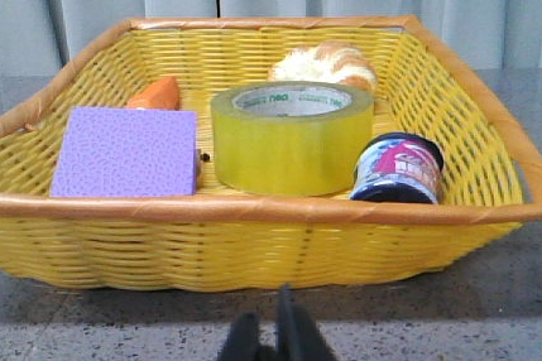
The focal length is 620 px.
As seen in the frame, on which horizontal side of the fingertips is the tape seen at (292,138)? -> right
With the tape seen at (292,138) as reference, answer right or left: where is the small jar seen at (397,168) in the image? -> right
